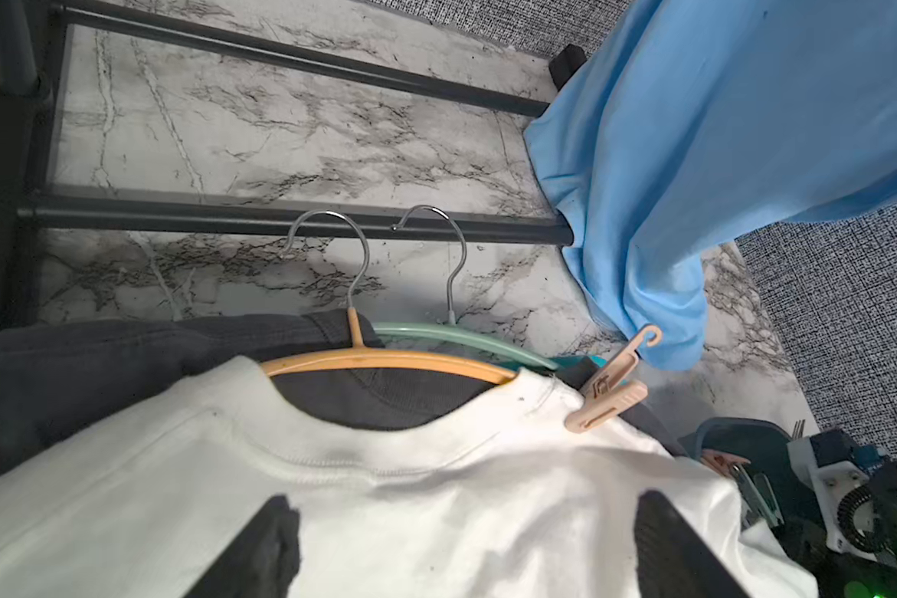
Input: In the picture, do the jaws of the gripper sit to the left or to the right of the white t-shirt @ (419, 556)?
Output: right
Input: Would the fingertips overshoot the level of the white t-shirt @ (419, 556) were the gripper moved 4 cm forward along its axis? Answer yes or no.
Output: no
